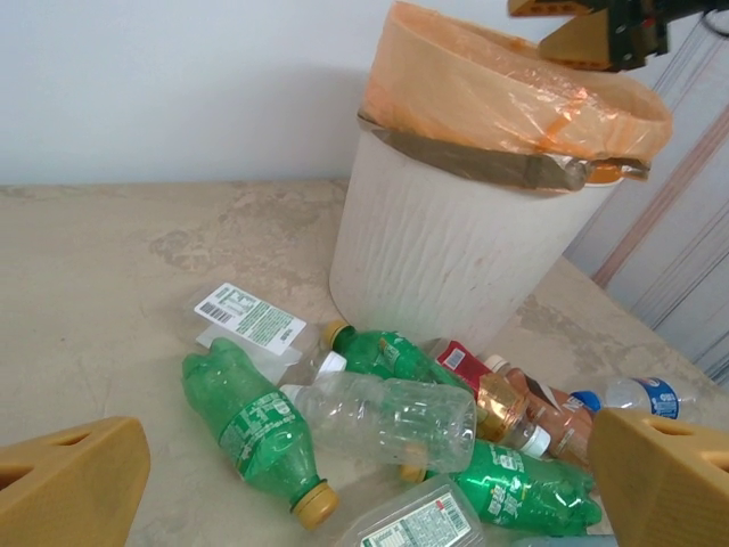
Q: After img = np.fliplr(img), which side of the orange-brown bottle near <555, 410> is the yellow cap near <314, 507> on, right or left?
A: Right
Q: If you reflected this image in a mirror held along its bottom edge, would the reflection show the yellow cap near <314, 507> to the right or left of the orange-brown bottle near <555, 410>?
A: Left
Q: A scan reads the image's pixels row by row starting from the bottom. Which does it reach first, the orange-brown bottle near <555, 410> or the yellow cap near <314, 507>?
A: The yellow cap
